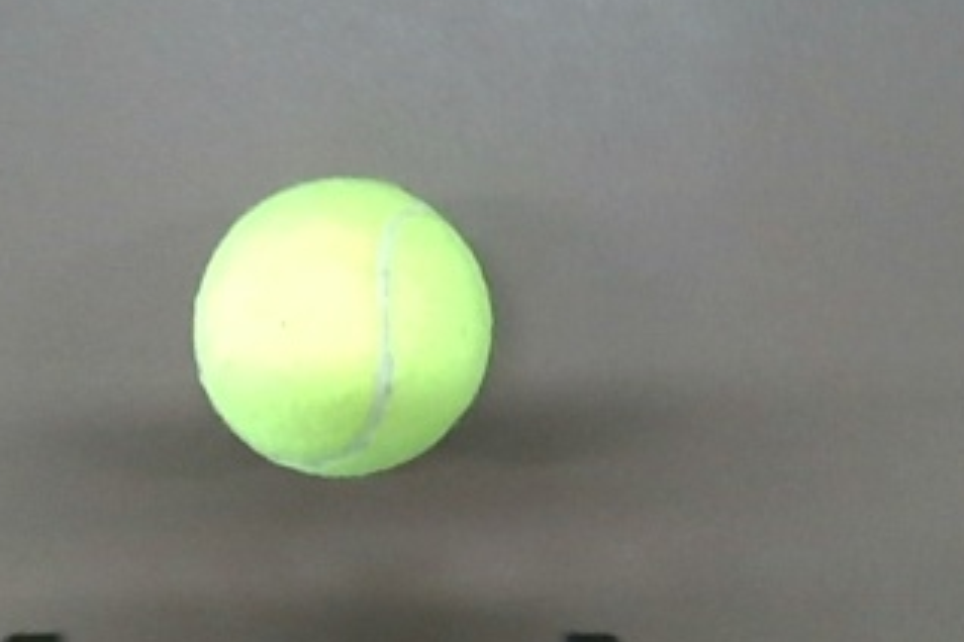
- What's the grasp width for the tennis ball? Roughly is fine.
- 64 mm
